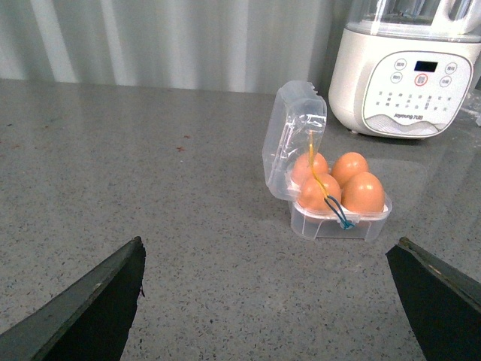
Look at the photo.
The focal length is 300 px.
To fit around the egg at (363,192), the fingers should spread 4.0 cm.
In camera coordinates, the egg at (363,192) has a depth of 29.2 cm.
